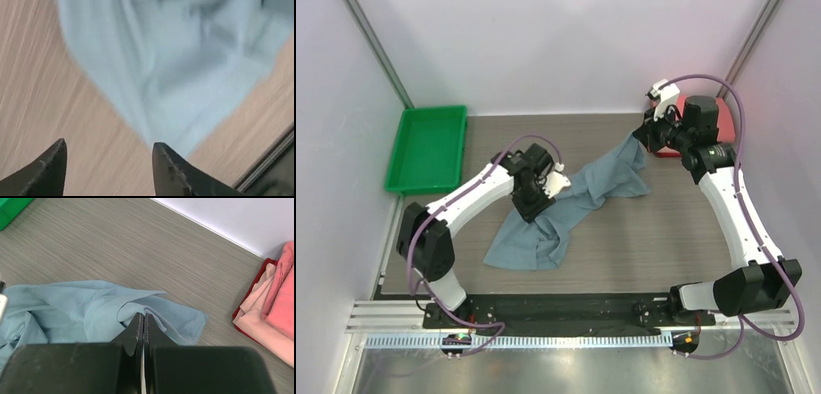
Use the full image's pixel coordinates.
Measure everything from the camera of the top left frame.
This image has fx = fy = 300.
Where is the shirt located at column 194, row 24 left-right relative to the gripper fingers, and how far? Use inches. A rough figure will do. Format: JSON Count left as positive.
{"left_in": -3}
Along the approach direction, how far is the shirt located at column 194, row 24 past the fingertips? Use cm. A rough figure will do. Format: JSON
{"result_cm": 17}
